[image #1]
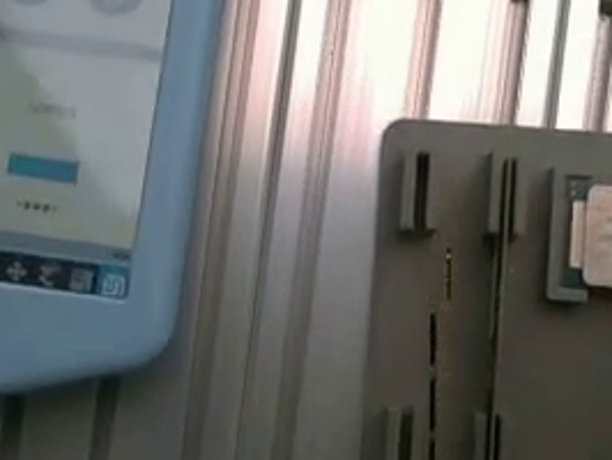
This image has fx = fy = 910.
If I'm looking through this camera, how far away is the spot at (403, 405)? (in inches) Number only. 15
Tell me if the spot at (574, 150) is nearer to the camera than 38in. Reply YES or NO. YES
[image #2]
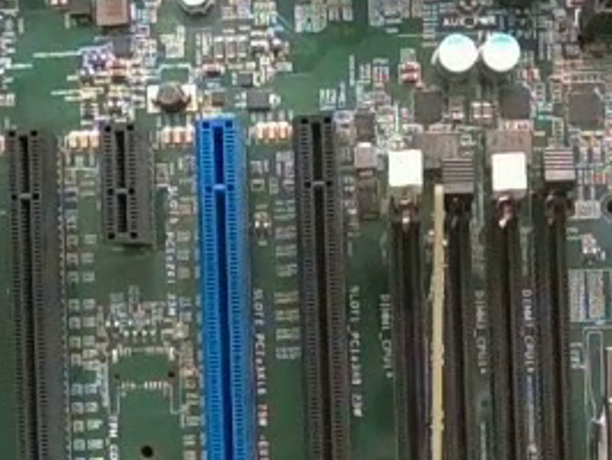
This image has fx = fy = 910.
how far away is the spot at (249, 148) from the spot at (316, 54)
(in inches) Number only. 1
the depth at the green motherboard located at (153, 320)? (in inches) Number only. 8
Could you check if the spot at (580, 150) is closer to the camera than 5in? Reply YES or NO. NO
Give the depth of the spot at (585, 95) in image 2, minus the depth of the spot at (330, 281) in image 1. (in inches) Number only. -8
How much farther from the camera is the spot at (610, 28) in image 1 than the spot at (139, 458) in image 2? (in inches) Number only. 8
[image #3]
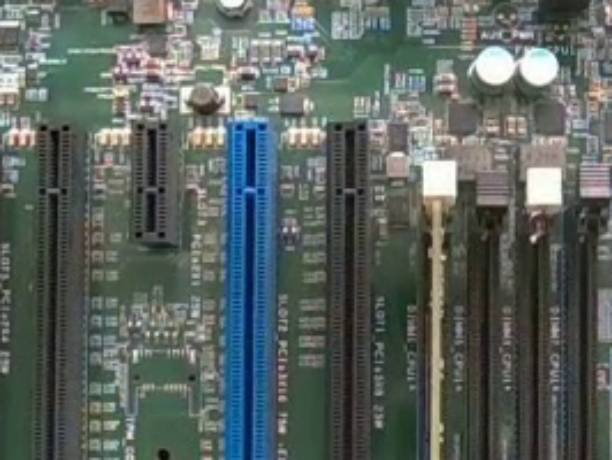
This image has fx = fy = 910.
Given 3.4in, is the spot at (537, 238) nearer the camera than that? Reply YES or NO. NO
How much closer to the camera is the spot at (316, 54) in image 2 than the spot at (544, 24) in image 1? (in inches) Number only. 8
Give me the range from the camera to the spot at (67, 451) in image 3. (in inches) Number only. 7
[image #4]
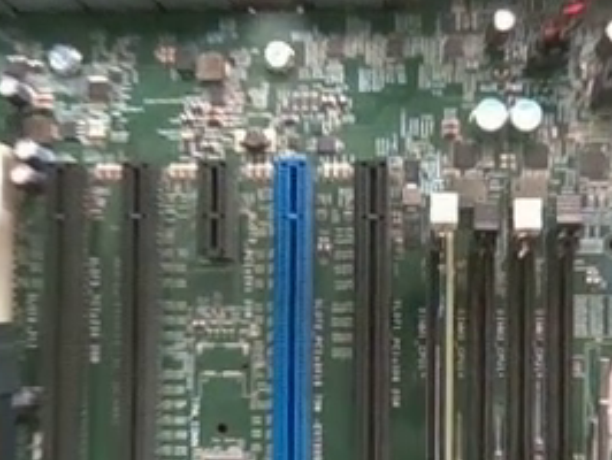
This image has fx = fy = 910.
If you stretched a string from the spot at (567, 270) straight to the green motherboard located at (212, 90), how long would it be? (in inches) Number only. 4
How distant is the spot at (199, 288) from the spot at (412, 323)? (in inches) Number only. 2
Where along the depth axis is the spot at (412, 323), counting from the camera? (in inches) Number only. 9
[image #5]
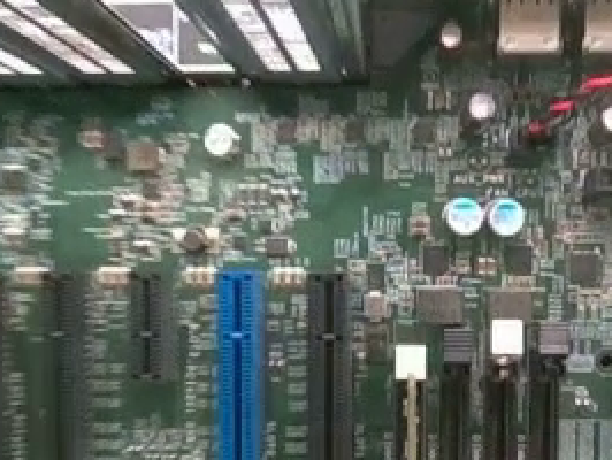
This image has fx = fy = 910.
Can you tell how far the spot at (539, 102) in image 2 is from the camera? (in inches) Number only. 8
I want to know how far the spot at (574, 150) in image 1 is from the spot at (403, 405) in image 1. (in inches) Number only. 5
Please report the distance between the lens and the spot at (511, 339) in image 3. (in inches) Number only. 7
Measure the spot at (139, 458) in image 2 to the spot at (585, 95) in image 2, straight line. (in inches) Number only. 5
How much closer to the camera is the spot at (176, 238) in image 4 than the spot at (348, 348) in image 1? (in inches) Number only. 6
